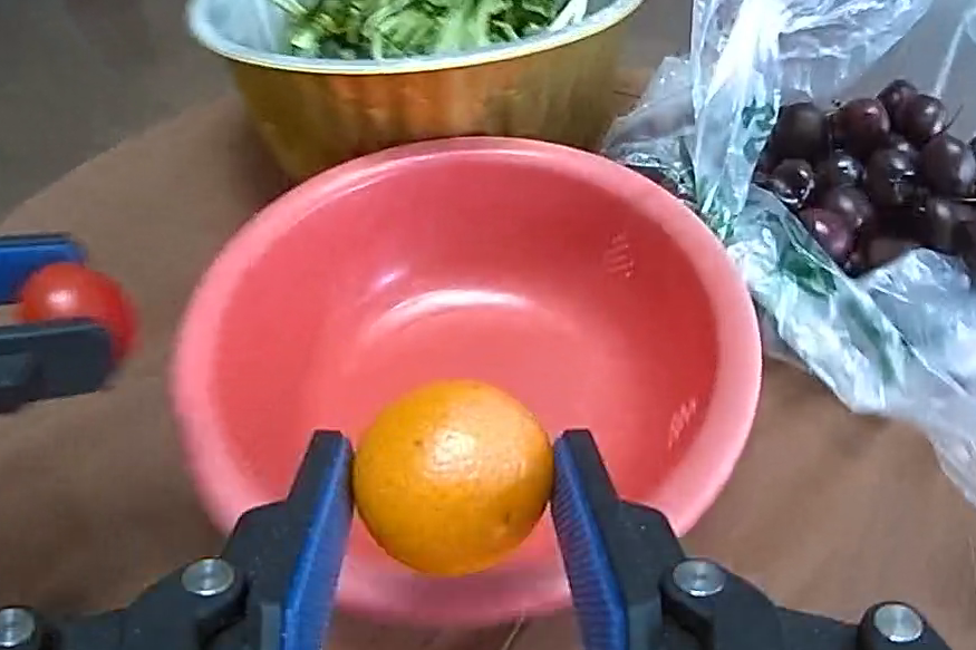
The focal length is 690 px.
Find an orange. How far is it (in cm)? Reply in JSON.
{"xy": [450, 466], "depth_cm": 10.9}
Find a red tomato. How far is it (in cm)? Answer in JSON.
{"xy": [66, 290], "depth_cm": 14.5}
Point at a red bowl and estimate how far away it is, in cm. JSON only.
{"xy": [537, 270], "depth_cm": 28.9}
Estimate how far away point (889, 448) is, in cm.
22.8
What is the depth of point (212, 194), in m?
0.372
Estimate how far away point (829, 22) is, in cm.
25.0
